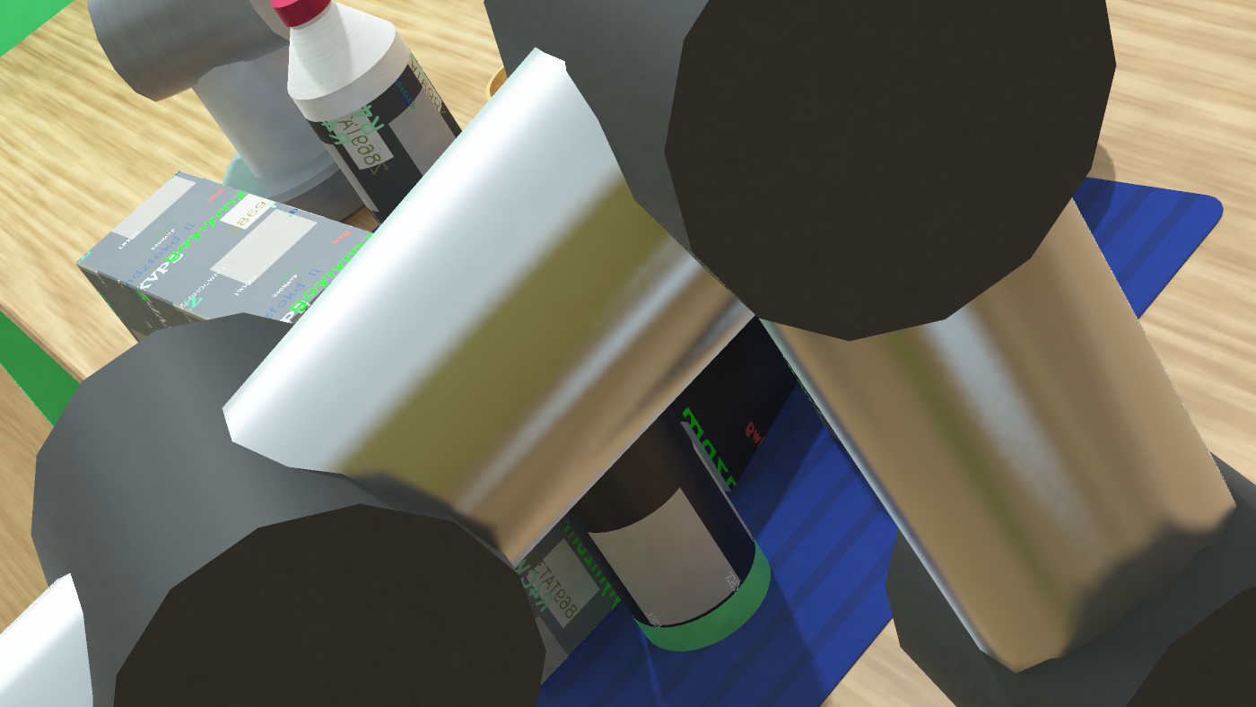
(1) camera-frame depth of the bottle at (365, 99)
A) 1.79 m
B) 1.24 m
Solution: B
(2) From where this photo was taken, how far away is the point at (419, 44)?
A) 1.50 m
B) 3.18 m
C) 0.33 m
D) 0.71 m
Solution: A
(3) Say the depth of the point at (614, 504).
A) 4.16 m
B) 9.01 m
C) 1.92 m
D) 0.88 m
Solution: D
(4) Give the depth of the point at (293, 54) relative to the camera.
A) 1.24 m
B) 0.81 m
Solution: A
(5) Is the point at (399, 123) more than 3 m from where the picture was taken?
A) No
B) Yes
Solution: A
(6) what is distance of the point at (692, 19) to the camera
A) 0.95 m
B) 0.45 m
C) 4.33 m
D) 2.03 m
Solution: B
